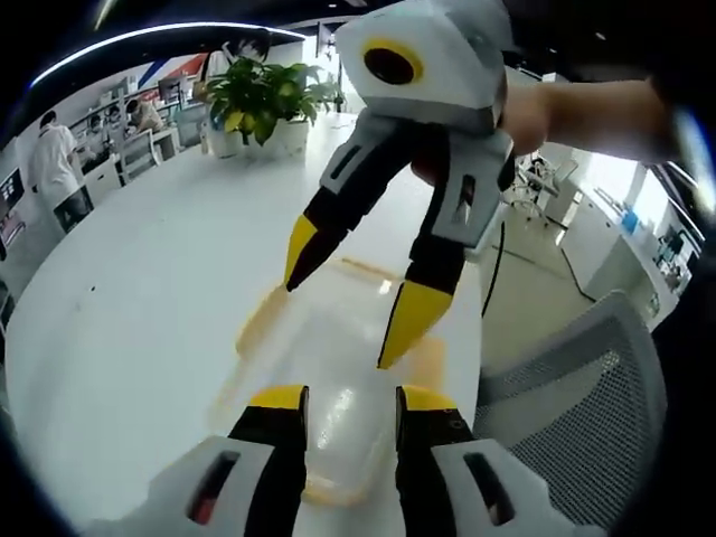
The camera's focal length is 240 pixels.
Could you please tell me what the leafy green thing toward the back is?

It is a plant with broad green leaves.

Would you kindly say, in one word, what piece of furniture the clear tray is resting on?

Table

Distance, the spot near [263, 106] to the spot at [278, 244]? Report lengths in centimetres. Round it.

My estimate is 41 cm.

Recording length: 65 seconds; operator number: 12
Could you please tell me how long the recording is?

65 seconds

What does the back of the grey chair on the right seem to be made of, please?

Mesh fabric

